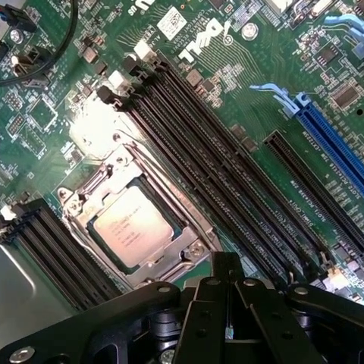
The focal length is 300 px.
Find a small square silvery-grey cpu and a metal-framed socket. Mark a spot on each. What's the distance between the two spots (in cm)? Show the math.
Small square silvery-grey cpu: at (130, 229), depth: about 18.1 cm
Metal-framed socket: at (113, 183), depth: about 17.8 cm
Gap across the image: about 3.0 cm
Depth gap = 18.1 - 17.8 = 0.3 cm
Total distance = sqrt(gap across the image^2 + depth gap^2) = sqrt(3.0^2 + 0.3^2) = 3.0 cm
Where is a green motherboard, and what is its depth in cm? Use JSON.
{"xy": [320, 68], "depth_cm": 14.4}
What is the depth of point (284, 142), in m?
0.149
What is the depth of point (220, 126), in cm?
15.7
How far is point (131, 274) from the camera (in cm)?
18.8
